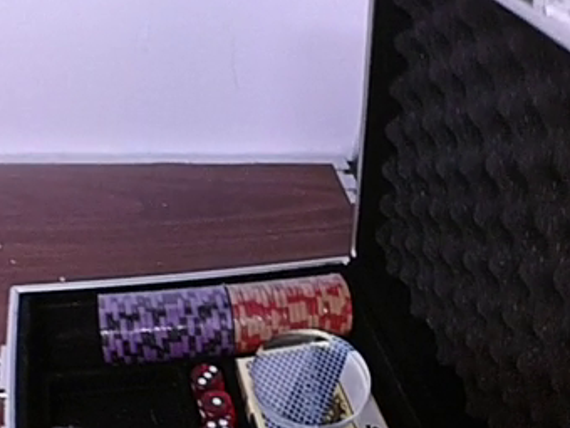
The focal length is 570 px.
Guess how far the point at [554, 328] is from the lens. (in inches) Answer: 7.2 in
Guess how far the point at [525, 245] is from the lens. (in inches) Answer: 7.7 in
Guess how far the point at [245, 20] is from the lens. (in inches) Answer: 16.9 in
